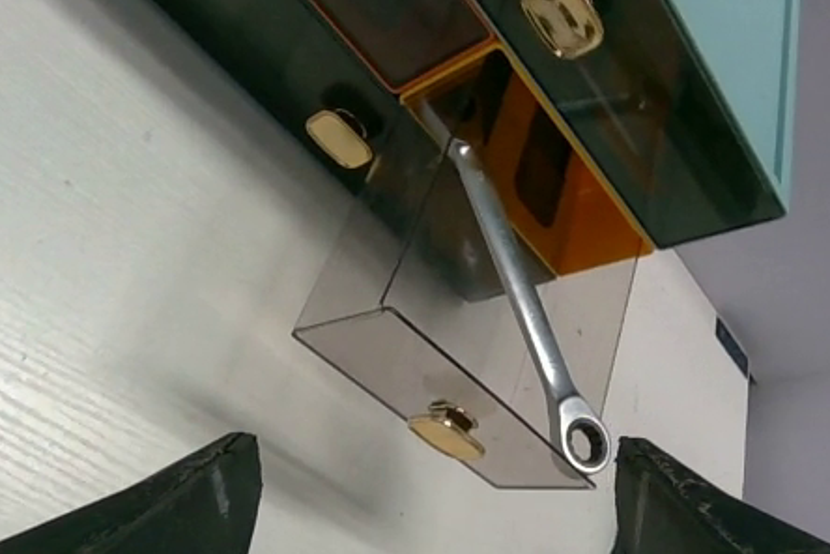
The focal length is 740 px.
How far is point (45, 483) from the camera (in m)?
0.311
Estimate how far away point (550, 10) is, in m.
0.316
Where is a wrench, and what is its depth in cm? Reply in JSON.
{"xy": [572, 418], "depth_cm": 37.3}
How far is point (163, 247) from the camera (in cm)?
37.0
